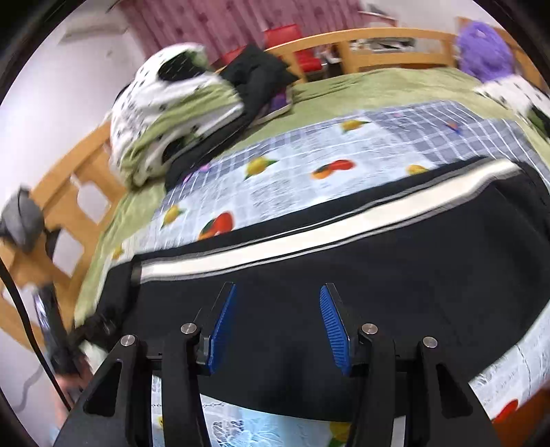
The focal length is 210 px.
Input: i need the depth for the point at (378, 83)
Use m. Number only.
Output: 0.629
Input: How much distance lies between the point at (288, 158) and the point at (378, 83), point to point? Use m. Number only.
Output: 0.619
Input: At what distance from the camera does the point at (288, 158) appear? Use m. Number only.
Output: 0.447
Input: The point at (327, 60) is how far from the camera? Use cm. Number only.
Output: 133.3
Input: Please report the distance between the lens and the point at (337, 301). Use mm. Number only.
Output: 95
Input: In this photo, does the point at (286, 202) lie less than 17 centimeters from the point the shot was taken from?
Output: nope
